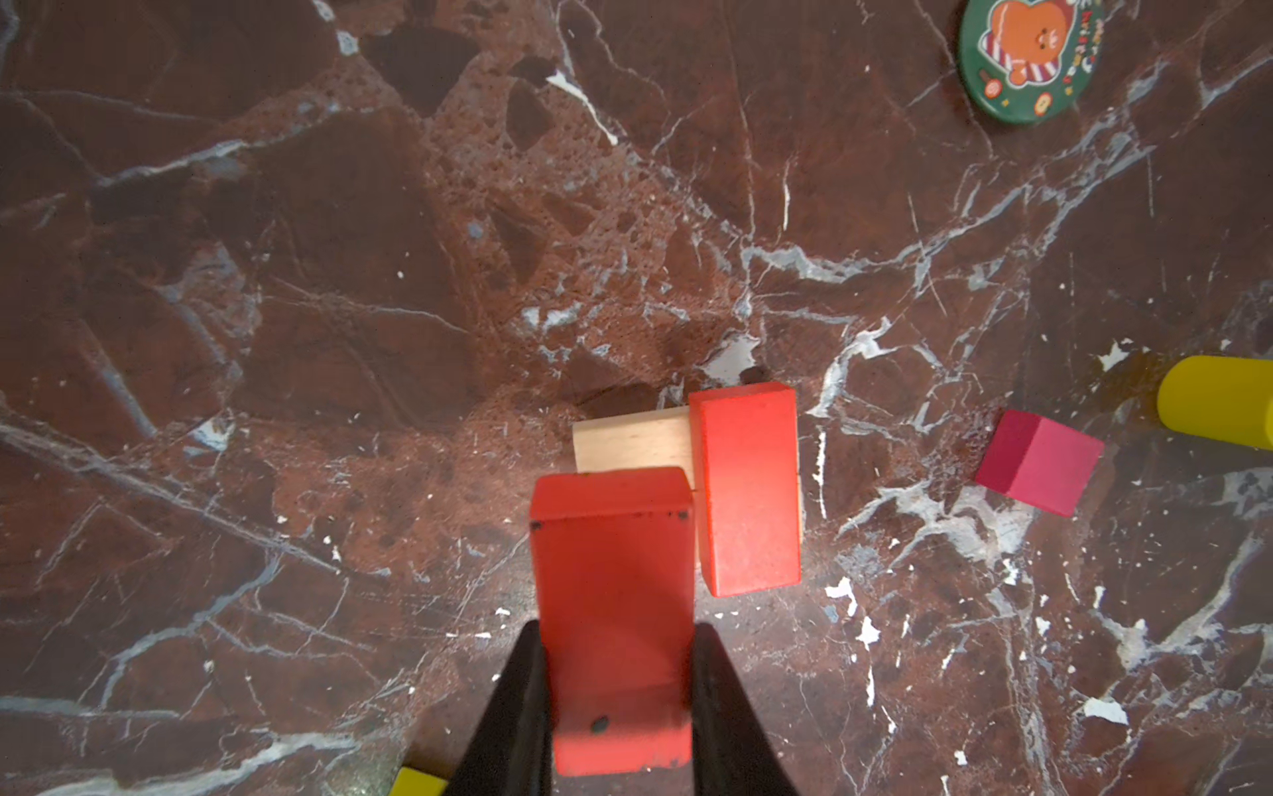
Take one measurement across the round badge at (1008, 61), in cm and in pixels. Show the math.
Real span ≈ 4.6 cm
Edge pixels: (961, 61), (1096, 61)
Apparent span = 1096 − 961 = 135 px
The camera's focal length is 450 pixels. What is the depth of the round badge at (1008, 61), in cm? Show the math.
Distance = focal length × real span ÷ apparent span = 450 × 4.6 ÷ 135 = 15.3 cm
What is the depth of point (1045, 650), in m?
0.20
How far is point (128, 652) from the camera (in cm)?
15.3
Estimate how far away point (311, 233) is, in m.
0.14
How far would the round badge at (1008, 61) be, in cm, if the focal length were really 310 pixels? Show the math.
Distance = focal length × real span ÷ apparent span = 310 × 4.6 ÷ 135 = 10.6 cm
